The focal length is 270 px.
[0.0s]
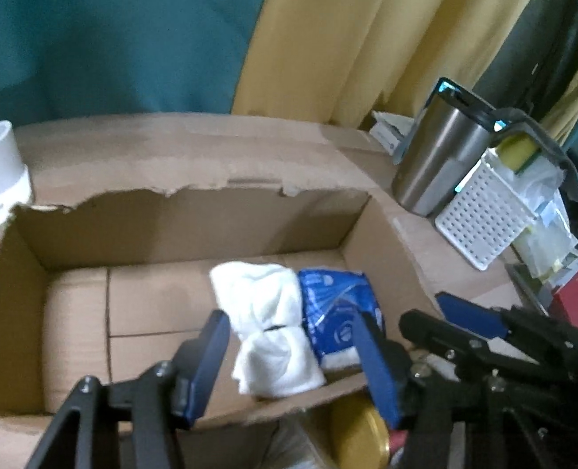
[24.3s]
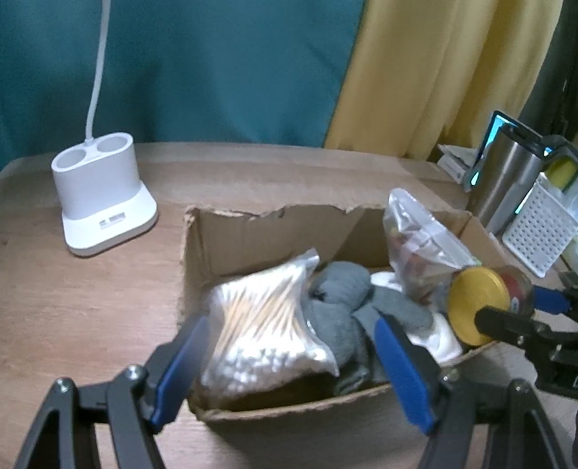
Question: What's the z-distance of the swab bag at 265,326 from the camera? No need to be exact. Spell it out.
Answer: Twelve centimetres.

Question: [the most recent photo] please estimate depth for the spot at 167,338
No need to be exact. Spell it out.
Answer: Seventeen centimetres.

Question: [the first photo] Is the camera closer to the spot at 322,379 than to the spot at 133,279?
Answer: Yes.

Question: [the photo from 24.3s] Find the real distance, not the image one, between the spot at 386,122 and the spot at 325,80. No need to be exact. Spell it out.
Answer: Thirteen centimetres.

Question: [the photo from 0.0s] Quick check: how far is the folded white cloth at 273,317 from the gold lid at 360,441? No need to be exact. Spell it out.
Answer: Nine centimetres.

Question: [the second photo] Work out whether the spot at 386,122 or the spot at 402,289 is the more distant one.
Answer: The spot at 386,122.

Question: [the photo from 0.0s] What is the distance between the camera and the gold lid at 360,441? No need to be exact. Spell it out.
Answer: Ten centimetres.

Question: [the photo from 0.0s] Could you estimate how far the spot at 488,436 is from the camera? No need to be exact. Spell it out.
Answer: Four centimetres.

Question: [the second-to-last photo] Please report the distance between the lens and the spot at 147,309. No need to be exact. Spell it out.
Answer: Sixteen centimetres.

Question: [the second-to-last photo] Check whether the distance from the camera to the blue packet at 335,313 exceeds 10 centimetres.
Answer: Yes.

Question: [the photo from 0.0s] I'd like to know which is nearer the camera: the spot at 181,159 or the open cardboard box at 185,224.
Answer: The open cardboard box at 185,224.

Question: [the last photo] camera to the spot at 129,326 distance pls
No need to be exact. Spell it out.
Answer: Seventeen centimetres.

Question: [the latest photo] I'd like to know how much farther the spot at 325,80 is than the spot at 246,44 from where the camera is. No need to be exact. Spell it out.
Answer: Six centimetres.

